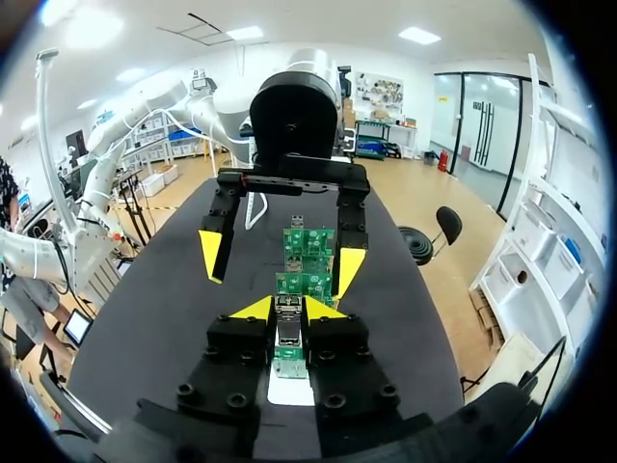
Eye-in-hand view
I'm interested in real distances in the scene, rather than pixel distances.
Question: Report the point-to-point distance between the spot at <269, 307> and the spot at <422, 132>.
Answer: Approximately 4.85 metres.

Question: Determine the distance from the spot at <308, 185> to the spot at <448, 195>.
Answer: Approximately 3.12 metres.

Question: Checking: how far is the spot at <158, 355> from my camera right now?
Answer: Approximately 0.22 metres.

